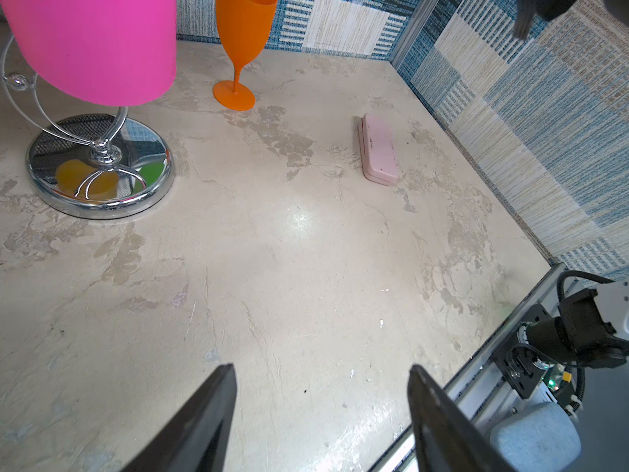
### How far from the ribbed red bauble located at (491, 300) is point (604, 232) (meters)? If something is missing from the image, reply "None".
None

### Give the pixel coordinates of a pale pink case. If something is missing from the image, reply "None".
(379, 153)

